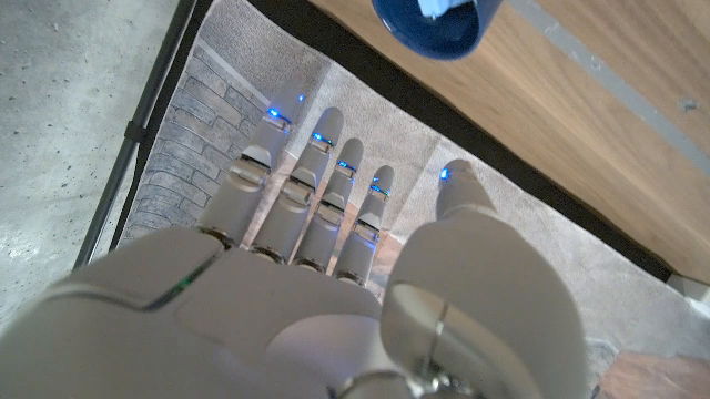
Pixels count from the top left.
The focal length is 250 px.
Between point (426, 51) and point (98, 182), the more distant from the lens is point (98, 182).
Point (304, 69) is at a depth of 412 mm.
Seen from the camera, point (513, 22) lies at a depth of 258 mm.
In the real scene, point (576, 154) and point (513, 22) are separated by 277 mm, point to point.
